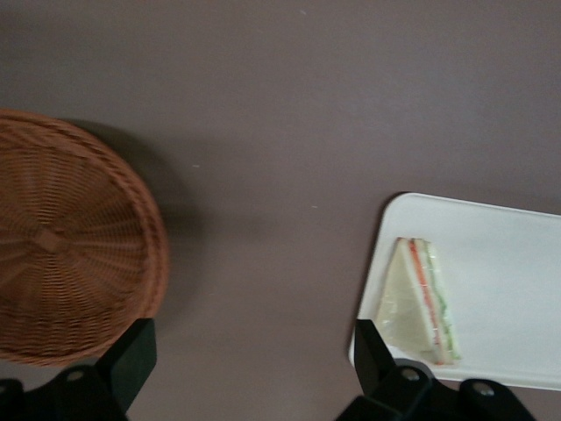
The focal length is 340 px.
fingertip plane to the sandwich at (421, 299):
23.6 centimetres
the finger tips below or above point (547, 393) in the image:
Above
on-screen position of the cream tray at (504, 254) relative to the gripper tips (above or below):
Above
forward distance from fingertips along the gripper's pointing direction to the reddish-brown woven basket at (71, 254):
24.0 centimetres
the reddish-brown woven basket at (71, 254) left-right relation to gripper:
Left
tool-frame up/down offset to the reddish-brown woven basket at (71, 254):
3.5 centimetres down
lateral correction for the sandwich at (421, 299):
Right
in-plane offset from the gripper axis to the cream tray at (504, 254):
31.2 centimetres right / 4.9 centimetres down
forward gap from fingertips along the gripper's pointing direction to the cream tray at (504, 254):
28.6 centimetres
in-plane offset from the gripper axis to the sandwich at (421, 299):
18.2 centimetres right / 9.1 centimetres down
